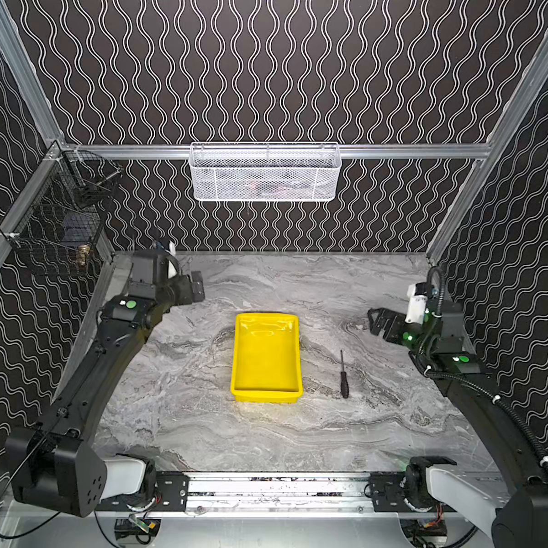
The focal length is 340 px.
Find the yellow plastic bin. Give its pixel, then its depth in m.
(265, 367), 0.945 m
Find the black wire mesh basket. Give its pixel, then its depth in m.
(57, 218), 0.961 m
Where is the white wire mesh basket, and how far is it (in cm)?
(268, 176), 131.5 cm
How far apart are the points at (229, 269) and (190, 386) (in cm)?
43.5
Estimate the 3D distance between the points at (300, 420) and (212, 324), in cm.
38.2
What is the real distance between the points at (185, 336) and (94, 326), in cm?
28.7
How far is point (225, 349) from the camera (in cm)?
99.3
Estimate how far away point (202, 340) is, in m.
1.01
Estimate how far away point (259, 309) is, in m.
1.08
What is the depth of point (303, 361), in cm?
96.7
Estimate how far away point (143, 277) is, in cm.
59.3
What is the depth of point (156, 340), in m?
1.01
